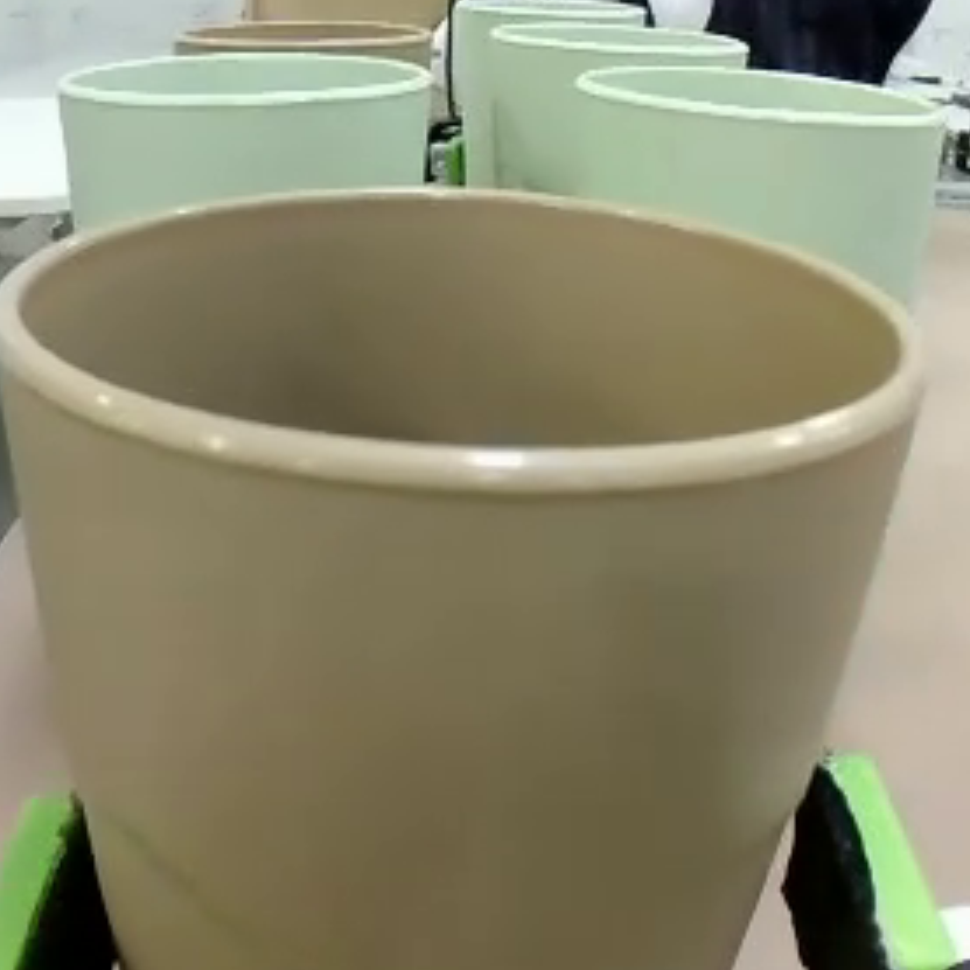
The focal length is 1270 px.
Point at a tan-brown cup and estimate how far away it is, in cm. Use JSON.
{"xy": [453, 513], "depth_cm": 7.3}
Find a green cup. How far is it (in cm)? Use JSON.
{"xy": [166, 134], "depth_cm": 24.8}
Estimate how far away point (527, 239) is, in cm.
13.4
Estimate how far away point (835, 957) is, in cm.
11.0
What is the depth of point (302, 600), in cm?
7.8
